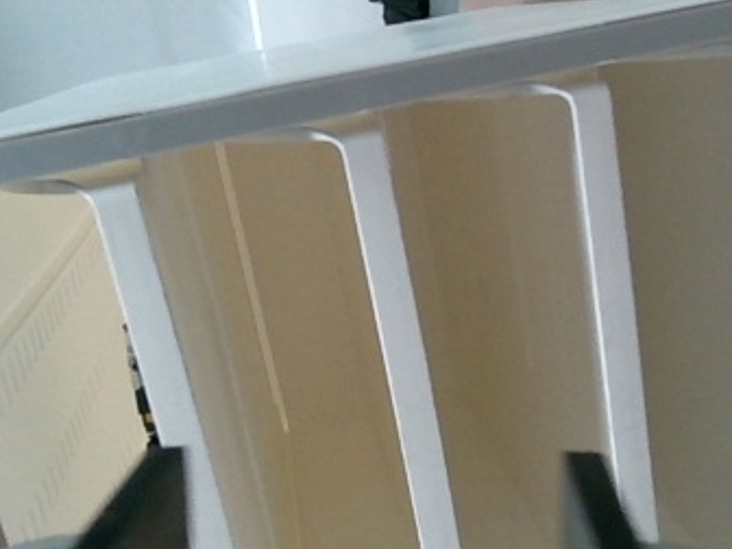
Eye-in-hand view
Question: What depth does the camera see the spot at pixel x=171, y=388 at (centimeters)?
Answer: 24.0 centimeters

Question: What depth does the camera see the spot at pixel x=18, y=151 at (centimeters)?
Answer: 21.9 centimeters

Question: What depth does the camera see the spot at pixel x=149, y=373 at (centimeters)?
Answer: 23.9 centimeters

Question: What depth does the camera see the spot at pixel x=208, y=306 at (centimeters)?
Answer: 30.9 centimeters

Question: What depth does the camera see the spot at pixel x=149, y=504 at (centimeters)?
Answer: 14.2 centimeters

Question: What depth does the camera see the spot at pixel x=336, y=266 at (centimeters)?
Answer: 58.9 centimeters

